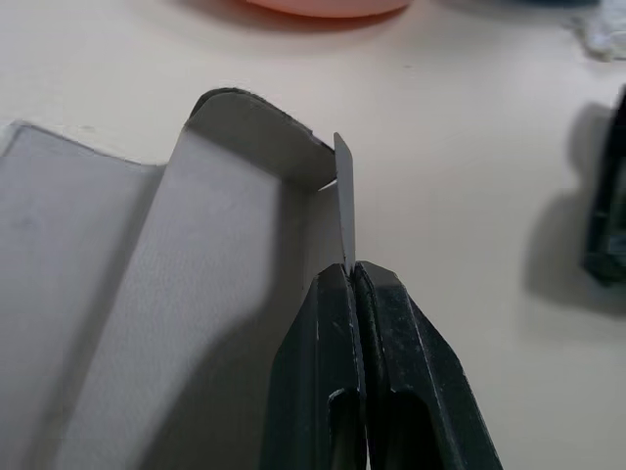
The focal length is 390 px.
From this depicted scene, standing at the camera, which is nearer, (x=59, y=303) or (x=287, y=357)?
(x=287, y=357)

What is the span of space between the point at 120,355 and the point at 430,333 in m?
0.065

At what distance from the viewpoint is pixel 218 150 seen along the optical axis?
0.126 m

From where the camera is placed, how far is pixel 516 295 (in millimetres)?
136

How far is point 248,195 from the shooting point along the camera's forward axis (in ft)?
0.407

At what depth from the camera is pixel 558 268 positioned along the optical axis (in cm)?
14.4

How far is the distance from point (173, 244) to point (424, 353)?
0.232 ft

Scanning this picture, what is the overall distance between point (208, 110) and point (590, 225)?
0.508 ft

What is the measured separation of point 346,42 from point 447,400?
0.680 ft

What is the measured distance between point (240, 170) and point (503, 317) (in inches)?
3.97

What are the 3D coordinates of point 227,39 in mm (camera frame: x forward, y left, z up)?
(203, 46, 105)

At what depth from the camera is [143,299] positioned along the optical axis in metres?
0.092

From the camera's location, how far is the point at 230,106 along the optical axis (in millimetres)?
116

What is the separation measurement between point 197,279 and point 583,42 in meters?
0.294

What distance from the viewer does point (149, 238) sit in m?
0.101

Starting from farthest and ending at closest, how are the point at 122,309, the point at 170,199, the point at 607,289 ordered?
the point at 607,289, the point at 170,199, the point at 122,309

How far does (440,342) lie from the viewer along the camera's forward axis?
66 mm

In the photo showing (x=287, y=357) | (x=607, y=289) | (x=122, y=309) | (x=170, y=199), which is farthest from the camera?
(x=607, y=289)

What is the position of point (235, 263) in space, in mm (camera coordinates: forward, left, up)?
(109, 22, -7)

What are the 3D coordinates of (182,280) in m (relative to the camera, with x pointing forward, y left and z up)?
(0.098, 0.034, -0.011)

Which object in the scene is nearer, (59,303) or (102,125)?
(59,303)

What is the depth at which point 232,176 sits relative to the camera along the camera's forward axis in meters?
0.124

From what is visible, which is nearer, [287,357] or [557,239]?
[287,357]
